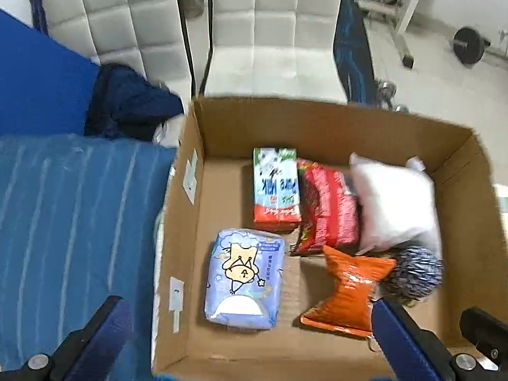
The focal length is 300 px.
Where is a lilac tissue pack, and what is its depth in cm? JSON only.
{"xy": [246, 261], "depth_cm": 28.2}
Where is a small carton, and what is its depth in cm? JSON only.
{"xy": [276, 188], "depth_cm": 30.5}
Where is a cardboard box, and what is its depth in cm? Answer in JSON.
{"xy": [211, 188], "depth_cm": 33.9}
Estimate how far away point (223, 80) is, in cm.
78.0
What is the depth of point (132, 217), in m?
0.326
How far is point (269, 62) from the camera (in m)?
0.815
